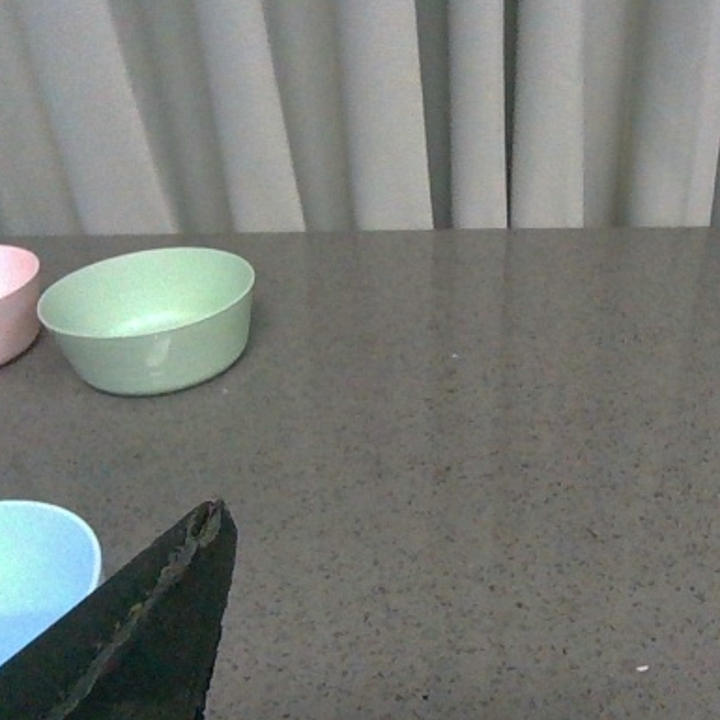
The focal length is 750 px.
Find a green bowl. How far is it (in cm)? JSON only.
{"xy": [172, 345], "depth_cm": 38.4}
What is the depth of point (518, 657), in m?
0.261
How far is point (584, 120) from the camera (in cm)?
59.9
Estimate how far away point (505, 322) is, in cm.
48.3
